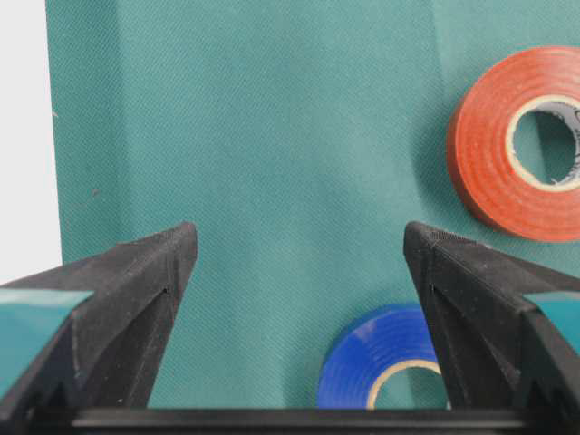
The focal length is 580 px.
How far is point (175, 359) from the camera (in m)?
0.234
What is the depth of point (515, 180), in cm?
21.4
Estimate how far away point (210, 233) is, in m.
0.236
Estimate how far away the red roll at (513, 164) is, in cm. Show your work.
Real size ≈ 6.8 cm
Edges: (513, 53), (513, 235)
Size in pixels = 235 - 53 = 182 px
Depth = focal length · real size / size in pixels = 580 · 6.8 / 182 = 21.7 cm
